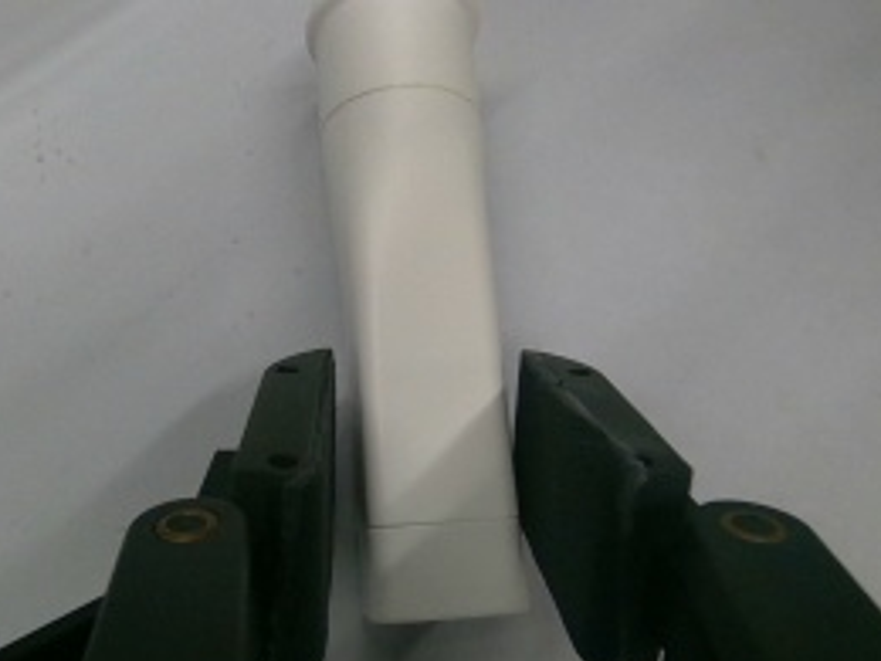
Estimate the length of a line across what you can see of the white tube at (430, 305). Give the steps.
Physical size ≈ 1.8 cm
Opposite edges: (350, 313), (495, 300)
Apparent size = sqrt((495 - 350)^2 + (313 - 300)^2) = 146 px
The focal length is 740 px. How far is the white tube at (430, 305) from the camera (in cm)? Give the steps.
Depth = focal length * physical size / apparent size = 740 * 1.8 / 146 = 9.1 cm
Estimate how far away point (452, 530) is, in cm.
8.5
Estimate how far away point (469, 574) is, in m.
0.086
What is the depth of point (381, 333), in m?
0.086
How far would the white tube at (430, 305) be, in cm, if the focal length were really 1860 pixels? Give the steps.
Depth = focal length * physical size / apparent size = 1860 * 1.8 / 146 = 22.9 cm
